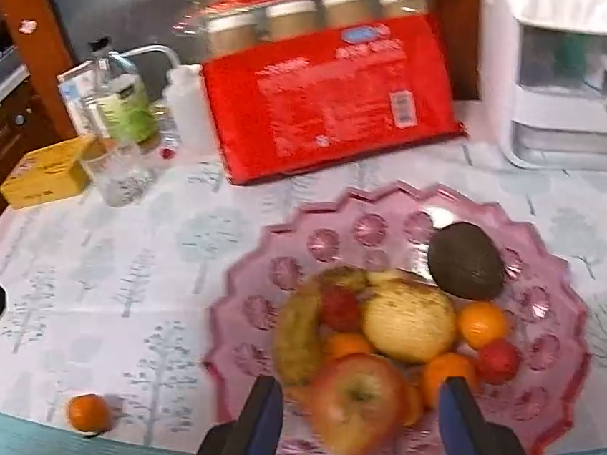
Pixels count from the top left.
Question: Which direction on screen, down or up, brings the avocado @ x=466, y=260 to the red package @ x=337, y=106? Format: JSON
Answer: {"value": "up"}

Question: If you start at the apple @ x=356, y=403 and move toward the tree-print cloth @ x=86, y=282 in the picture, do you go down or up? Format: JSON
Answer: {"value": "up"}

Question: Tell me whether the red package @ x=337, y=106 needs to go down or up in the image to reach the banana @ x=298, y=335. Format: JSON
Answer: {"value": "down"}

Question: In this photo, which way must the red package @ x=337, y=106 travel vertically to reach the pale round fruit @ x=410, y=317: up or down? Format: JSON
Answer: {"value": "down"}

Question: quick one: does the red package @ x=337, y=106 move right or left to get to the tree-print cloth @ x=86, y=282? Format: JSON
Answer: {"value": "left"}

